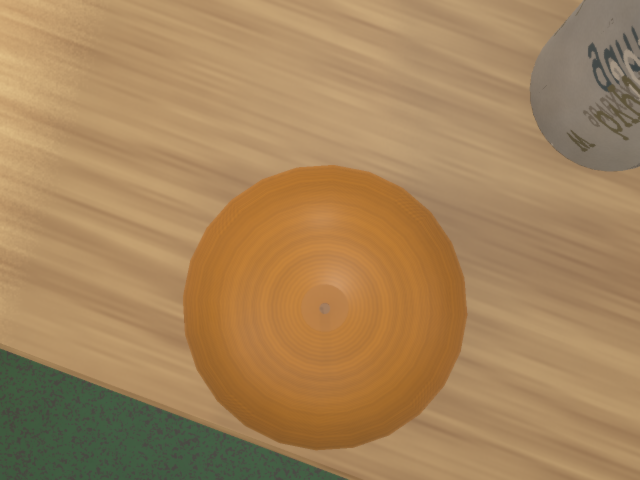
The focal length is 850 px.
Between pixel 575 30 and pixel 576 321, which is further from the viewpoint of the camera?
pixel 576 321

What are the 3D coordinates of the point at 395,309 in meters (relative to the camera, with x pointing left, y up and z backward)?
(-0.019, -0.017, -0.210)

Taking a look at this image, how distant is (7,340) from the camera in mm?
281

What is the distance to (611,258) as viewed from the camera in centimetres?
28.2

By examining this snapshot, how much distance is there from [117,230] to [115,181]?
0.016 m

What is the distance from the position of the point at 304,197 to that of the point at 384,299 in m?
0.034

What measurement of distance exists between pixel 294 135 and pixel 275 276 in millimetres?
87

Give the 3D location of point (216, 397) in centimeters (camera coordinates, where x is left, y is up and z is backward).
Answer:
(2.8, -4.3, -23.3)

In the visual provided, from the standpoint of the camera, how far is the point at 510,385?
0.279 m

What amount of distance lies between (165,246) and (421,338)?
0.106 meters

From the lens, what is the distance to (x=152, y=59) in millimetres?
287

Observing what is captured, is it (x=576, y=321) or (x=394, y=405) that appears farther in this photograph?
(x=576, y=321)

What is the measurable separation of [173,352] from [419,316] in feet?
0.333

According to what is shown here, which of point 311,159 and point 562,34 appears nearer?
point 562,34

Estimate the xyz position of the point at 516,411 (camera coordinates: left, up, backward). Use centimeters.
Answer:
(-6.5, -5.6, -27.9)

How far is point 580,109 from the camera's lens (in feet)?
0.787

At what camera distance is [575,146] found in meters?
0.264

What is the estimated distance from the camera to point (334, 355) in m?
0.208

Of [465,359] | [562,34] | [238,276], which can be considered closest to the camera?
[238,276]

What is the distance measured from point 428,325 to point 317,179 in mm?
48

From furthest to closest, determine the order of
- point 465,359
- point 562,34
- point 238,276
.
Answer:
point 465,359 > point 562,34 > point 238,276

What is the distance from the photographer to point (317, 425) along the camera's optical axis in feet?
0.710

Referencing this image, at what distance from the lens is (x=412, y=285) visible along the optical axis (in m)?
0.213
